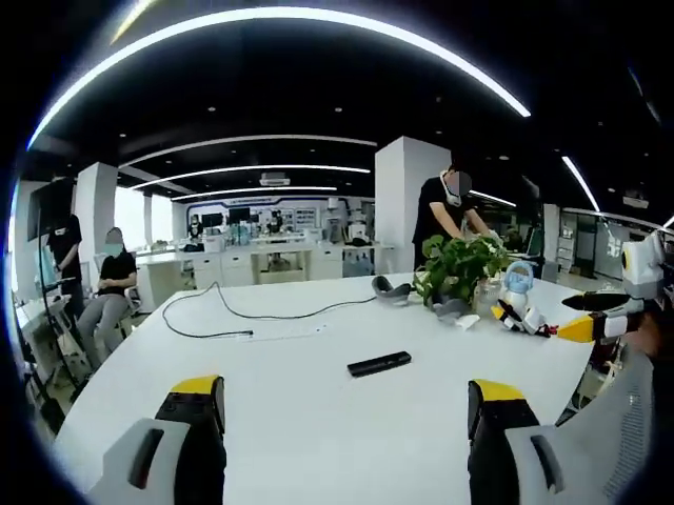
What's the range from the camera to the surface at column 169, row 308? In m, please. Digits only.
0.71
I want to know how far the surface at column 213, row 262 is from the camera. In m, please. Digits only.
2.16
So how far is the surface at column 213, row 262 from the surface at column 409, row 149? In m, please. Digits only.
2.59
